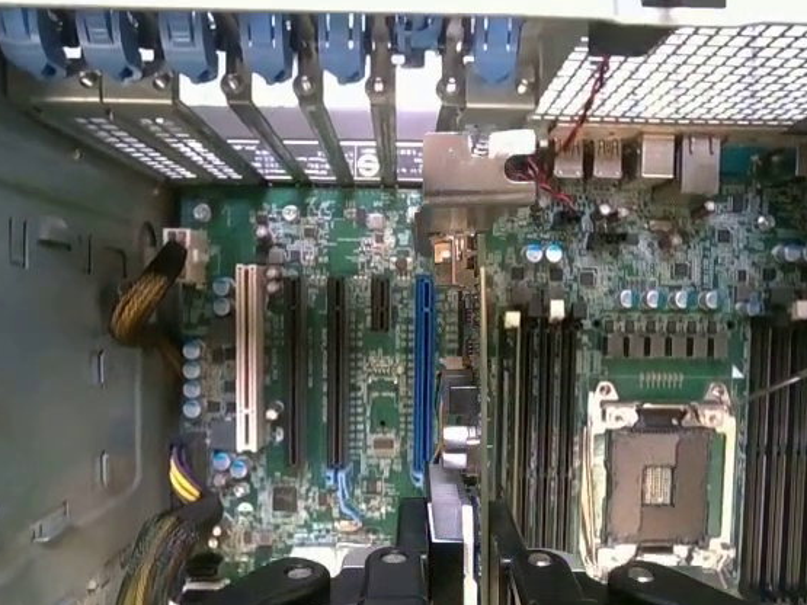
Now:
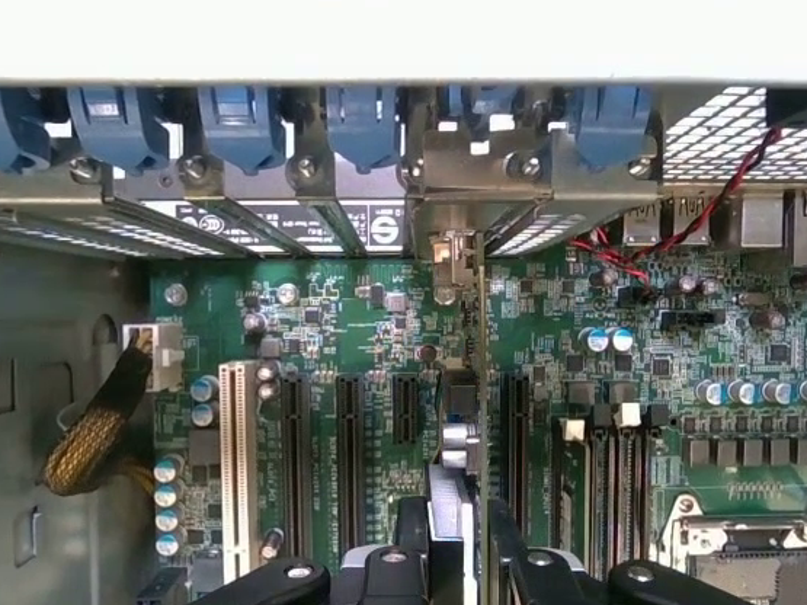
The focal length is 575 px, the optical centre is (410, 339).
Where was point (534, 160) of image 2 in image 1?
[451, 79]
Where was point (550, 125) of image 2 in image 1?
[464, 59]
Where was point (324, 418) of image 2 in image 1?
[318, 313]
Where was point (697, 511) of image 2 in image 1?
[614, 395]
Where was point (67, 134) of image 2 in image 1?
[151, 58]
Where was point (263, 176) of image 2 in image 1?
[278, 86]
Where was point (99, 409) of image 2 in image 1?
[152, 272]
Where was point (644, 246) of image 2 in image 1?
[570, 178]
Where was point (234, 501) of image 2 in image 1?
[246, 375]
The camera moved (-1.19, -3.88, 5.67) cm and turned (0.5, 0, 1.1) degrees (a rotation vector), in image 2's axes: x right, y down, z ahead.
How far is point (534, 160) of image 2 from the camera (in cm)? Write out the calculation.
In image 1: (451, 79)
Lens distortion: small
Without the rotation = (451, 79) rotated by (-0.5, 0, -1.1) degrees = (446, 84)
Disparity in x = 446 − 534 = -88 px
Pixels from centre = 446 − 410 = 36 px
Depth = (focal length × move right − pixels from centre × move ahead) ÷ disparity = (575 × (-1.19) − 36 × 5.67) ÷ (-88) = (-684.25 − 204.12) ÷ (-88) = -888.37 ÷ (-88) = 10.1 cm
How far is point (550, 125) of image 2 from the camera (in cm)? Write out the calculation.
In image 1: (464, 59)
Lens distortion: small
Without the rotation = (464, 59) rotated by (-0.5, 0, -1.1) degrees = (458, 64)
Disparity in x = 458 − 550 = -92 px
Pixels from centre = 458 − 410 = 48 px
Depth = (focal length × move right − pixels from centre × move ahead) ÷ disparity = (575 × (-1.19) − 48 × 5.67) ÷ (-92) = (-684.25 − 272.16) ÷ (-92) = -956.41 ÷ (-92) = 10.4 cm
